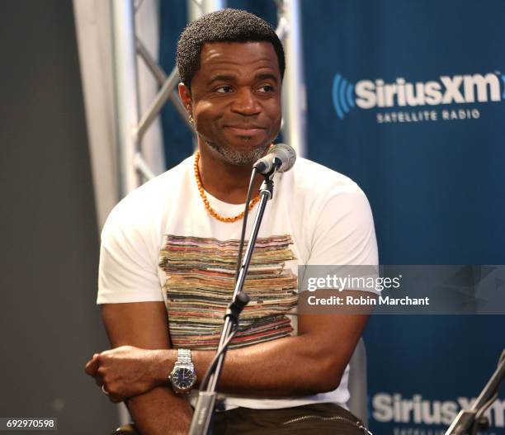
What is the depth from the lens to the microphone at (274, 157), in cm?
293.7
